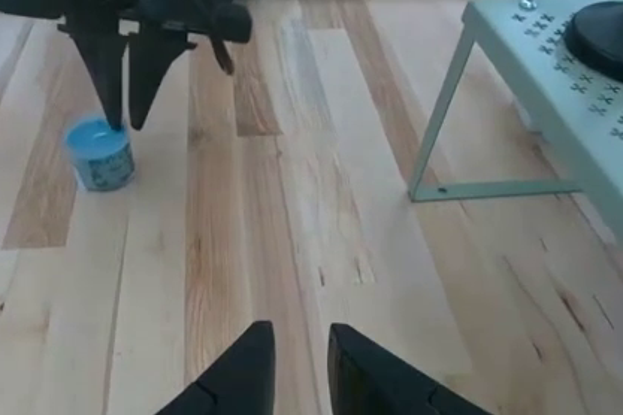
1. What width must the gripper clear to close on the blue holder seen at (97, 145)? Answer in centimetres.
4.2 cm.
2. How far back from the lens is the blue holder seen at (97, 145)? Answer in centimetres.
36.1 cm.
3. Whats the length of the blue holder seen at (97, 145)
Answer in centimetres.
6.0 cm.
